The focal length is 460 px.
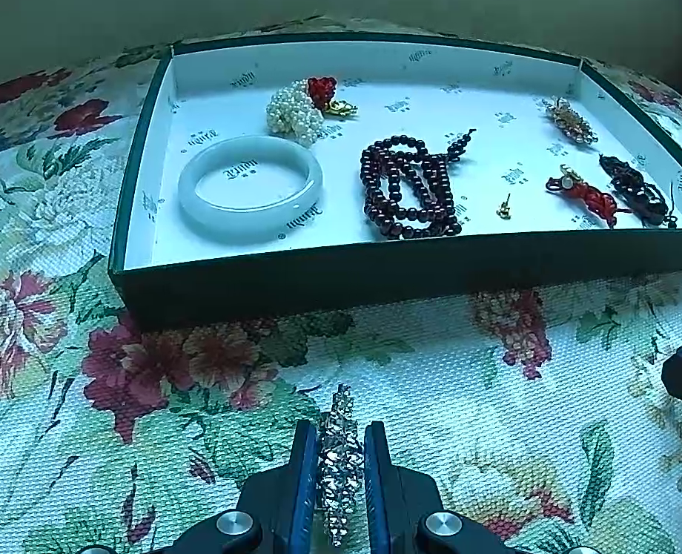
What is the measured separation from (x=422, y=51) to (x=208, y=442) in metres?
0.296

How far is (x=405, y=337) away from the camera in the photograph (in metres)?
0.170

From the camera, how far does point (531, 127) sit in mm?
289

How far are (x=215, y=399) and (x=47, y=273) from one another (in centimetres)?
10.8

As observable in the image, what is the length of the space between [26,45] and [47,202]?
13.65 inches

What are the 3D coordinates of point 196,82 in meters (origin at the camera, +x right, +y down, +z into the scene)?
(-0.099, -0.137, 0.287)

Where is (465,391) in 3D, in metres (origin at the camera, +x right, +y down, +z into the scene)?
(0.045, 0.041, 0.156)

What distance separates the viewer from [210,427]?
0.463 feet

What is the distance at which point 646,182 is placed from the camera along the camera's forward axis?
26.7cm

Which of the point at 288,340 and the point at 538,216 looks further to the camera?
the point at 538,216

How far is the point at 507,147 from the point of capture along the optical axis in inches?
10.46

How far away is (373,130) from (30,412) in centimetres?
23.0

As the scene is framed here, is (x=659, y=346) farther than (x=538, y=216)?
No

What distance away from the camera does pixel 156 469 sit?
0.425ft

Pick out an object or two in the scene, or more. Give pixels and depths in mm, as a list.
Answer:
- floral quilted bedspread (59, 408): 139 mm
- shallow green box (415, 283): 172 mm

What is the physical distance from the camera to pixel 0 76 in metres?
0.388

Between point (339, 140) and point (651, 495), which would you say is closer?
point (651, 495)

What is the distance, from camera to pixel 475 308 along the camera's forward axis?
18.2 cm
